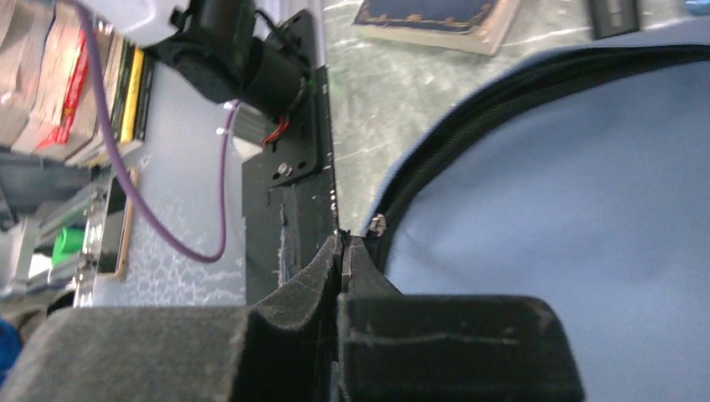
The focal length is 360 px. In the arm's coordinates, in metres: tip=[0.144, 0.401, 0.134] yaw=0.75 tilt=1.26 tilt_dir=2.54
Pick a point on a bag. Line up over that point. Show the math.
Bag: pixel (543, 201)
Spot straight below the gripper: (421, 265)
Error right in the picture ≈ 0.065 m
Error up in the picture ≈ 0.029 m
Picture right, in the arm's axes = (cos(yaw), sin(yaw)) = (cos(0.75), sin(0.75)) = (0.732, 0.682)
Picture up, in the arm's axes = (-sin(yaw), cos(yaw)) = (-0.682, 0.732)
Move = error right * picture right + error up * picture up = 0.065 * (0.732, 0.682) + 0.029 * (-0.682, 0.732) = (0.028, 0.066) m
Target = tip + move = (0.144, 0.401) + (0.028, 0.066) = (0.172, 0.467) m
Length of the move = sqrt(0.028^2 + 0.066^2) = 0.072 m
Already lined up (within 0.02 m)? 0.072 >= 0.02, so no
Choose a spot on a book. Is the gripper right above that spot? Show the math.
Book: pixel (455, 24)
Spot straight below the gripper: (421, 265)
Error right in the picture ≈ 0.026 m
Error up in the picture ≈ 0.176 m
Picture right, in the arm's axes = (cos(yaw), sin(yaw)) = (cos(0.75), sin(0.75)) = (0.732, 0.682)
Picture up, in the arm's axes = (-sin(yaw), cos(yaw)) = (-0.682, 0.732)
Move = error right * picture right + error up * picture up = 0.026 * (0.732, 0.682) + 0.176 * (-0.682, 0.732) = (-0.101, 0.147) m
Target = tip + move = (0.144, 0.401) + (-0.101, 0.147) = (0.043, 0.548) m
Length of the move = sqrt((-0.101)^2 + 0.147^2) = 0.178 m
Lined up (within 0.02 m)? 0.178 >= 0.02, so no
